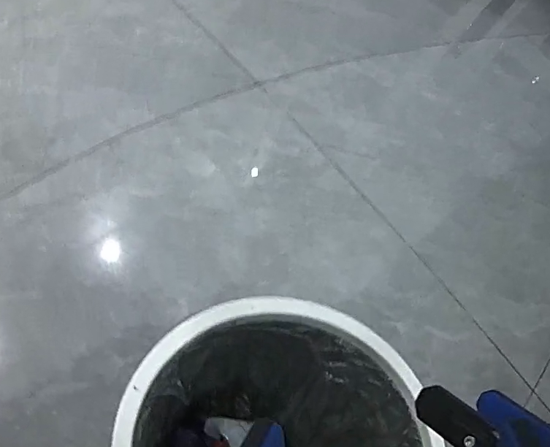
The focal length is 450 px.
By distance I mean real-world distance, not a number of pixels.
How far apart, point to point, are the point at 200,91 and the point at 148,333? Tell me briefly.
The distance is about 46.8cm.

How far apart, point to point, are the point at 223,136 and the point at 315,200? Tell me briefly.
The distance is about 19.8cm.

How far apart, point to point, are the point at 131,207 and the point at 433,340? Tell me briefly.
The distance is about 51.3cm.

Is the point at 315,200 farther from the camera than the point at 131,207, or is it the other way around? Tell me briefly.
The point at 315,200 is more distant.

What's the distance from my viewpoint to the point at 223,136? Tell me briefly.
I'd estimate 77.3cm.

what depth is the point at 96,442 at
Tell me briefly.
It's about 45.6cm away.

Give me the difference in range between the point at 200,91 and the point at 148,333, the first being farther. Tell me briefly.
That's about 27.1cm.

